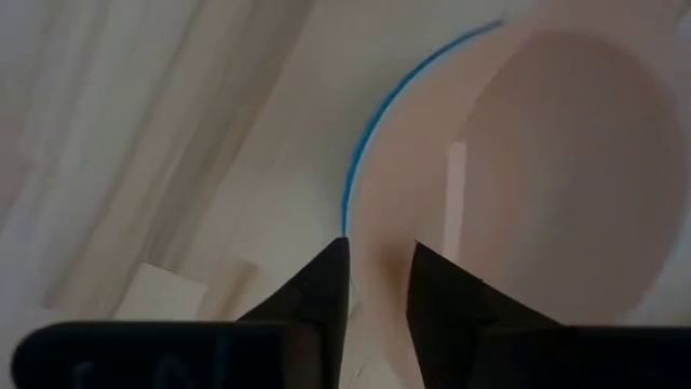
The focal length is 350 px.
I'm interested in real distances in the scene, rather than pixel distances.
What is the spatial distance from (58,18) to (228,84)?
0.08 m

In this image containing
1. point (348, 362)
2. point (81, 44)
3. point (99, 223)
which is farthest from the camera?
point (348, 362)

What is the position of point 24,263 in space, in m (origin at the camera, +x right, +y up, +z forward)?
(-0.180, -0.036, 0.192)

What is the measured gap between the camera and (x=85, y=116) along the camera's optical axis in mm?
180

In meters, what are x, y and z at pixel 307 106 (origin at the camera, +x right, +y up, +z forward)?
(-0.023, 0.052, 0.198)

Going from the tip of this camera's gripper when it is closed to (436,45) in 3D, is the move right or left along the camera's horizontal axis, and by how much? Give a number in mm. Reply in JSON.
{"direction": "right", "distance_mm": 41}

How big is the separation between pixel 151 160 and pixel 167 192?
0.02 meters

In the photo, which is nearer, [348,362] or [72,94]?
[72,94]

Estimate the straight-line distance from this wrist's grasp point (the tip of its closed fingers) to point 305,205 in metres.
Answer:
0.11

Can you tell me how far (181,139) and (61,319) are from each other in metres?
0.13

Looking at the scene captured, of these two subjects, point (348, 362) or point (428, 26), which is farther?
point (348, 362)

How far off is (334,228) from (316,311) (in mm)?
156

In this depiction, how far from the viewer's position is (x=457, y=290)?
0.07 metres

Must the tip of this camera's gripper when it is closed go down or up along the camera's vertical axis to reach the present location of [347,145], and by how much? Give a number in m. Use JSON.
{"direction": "up", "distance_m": 0.050}

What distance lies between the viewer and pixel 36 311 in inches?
7.86

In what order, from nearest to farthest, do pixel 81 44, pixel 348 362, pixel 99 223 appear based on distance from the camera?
pixel 81 44 < pixel 99 223 < pixel 348 362

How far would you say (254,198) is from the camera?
20.5 cm

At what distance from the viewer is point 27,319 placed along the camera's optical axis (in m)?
0.20

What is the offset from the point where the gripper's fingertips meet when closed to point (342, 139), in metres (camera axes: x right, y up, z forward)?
(-0.013, 0.053, 0.096)

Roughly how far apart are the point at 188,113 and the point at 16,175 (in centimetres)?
9.3

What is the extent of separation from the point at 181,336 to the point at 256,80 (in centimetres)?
17.7

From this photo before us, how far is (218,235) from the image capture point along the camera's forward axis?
207 millimetres

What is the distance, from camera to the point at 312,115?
0.20 m

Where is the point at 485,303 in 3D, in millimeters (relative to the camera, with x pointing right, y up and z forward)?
(26, -20, 66)

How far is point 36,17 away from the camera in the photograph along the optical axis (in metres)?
0.17

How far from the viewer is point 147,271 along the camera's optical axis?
0.673 feet
